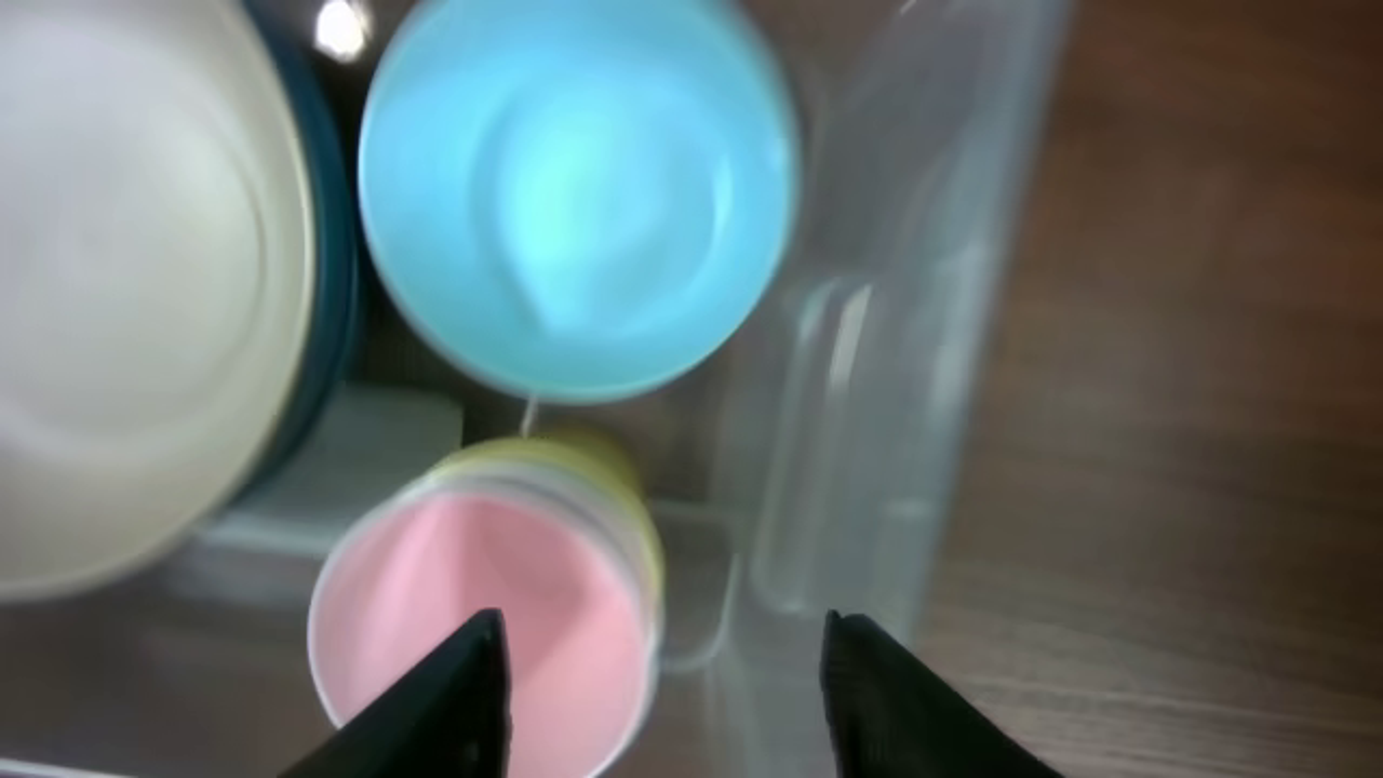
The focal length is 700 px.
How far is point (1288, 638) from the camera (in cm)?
29.7
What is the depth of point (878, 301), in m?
0.270
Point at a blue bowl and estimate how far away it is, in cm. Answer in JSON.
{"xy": [578, 132], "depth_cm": 23.4}
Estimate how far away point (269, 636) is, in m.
0.287
